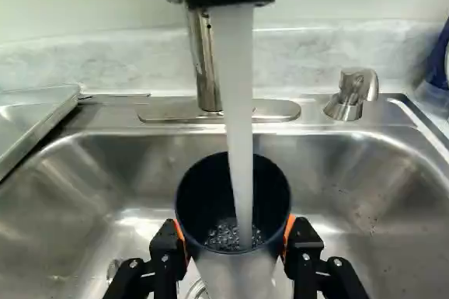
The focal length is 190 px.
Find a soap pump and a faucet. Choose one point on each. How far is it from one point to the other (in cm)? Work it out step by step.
Soap pump: pixel (351, 96), depth ≈ 24.9 cm
Faucet: pixel (205, 68), depth ≈ 22.1 cm
Offset across the image ≈ 19.3 cm
Depth offset = 24.9 - 22.1 = 2.8 cm
Straight-line distance = √(offset across the image² + depth offset²) = √(19.3² + 2.8²) = 19.5 cm
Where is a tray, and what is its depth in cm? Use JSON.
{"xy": [25, 115], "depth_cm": 34.0}
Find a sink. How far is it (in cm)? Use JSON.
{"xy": [40, 240], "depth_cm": 26.2}
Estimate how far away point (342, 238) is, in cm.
34.9
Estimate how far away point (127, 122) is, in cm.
29.9
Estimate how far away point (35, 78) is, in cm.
34.8
